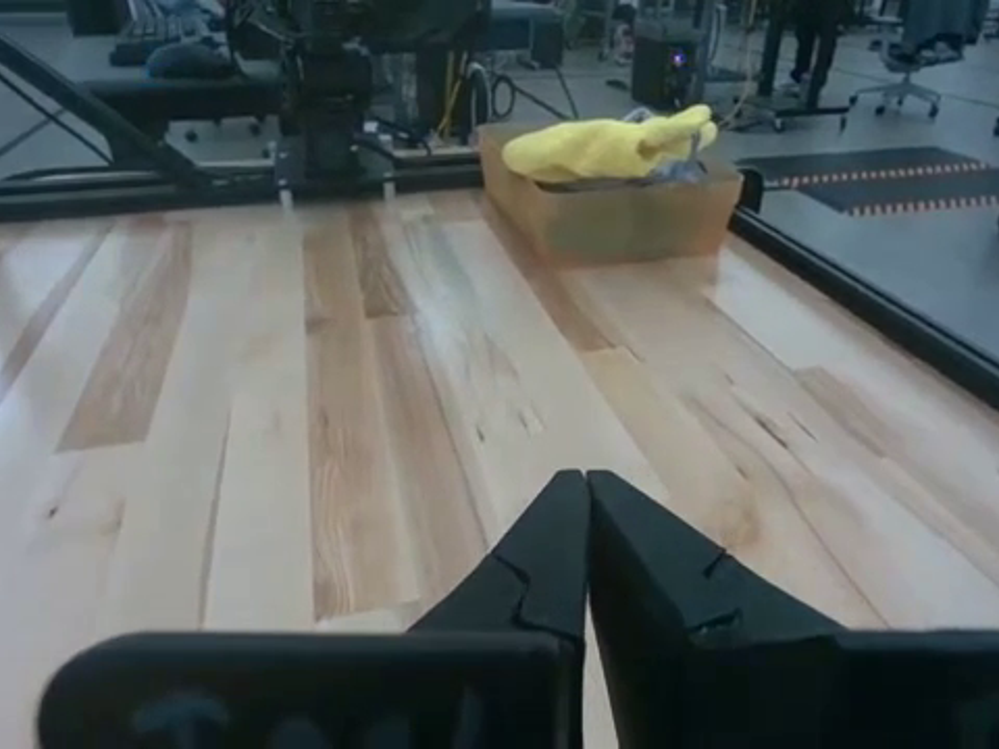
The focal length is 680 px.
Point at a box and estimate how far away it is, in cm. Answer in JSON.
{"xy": [615, 225], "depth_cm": 56.0}
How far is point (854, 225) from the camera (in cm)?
308.6
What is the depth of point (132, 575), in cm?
29.2
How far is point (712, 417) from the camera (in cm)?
39.7
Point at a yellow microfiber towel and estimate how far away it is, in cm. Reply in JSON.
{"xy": [596, 148], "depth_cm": 53.7}
